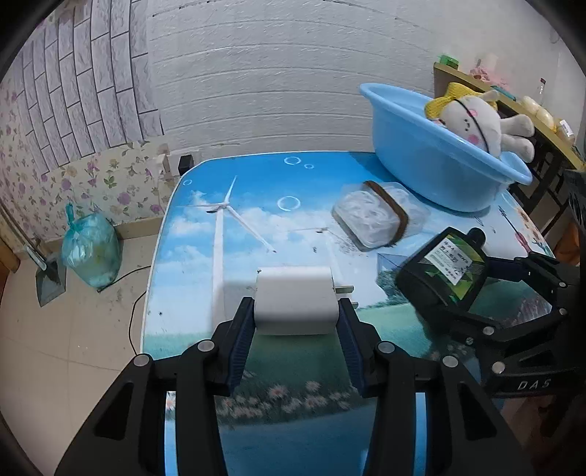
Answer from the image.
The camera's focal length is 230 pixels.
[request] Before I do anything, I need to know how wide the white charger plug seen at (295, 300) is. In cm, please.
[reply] 4.3
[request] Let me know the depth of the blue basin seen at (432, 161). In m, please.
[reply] 0.177
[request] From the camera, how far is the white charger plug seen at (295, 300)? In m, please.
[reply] 0.115
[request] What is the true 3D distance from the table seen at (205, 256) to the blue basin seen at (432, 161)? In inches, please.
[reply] 8.7
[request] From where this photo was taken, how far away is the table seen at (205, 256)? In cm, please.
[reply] 16.6
